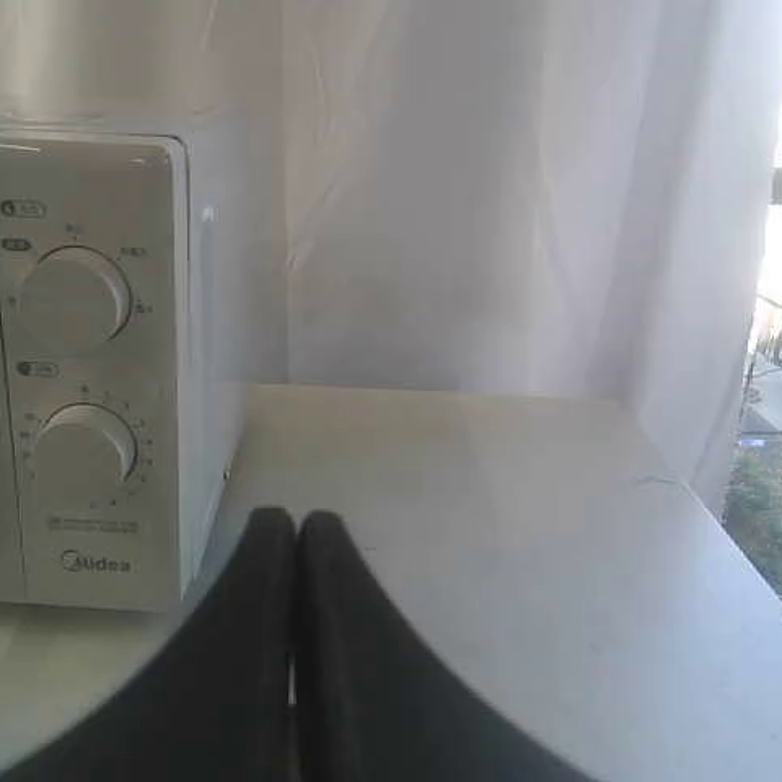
Operator: Find a Midea logo and give the pixel.
Robot: (95, 564)
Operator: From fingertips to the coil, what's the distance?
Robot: Not found
